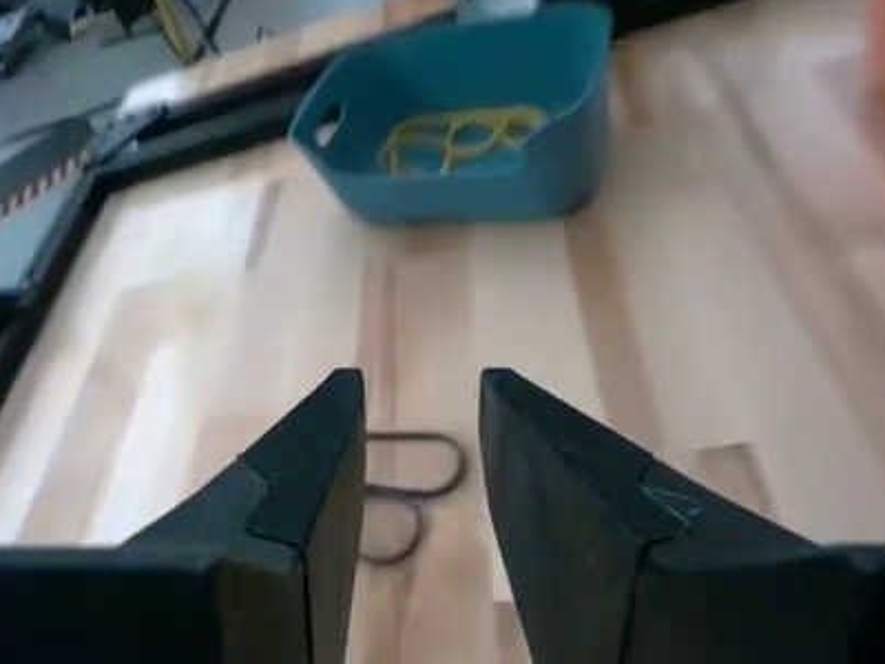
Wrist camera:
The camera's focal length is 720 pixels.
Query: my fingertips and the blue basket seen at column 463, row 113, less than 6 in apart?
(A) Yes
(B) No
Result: (B)
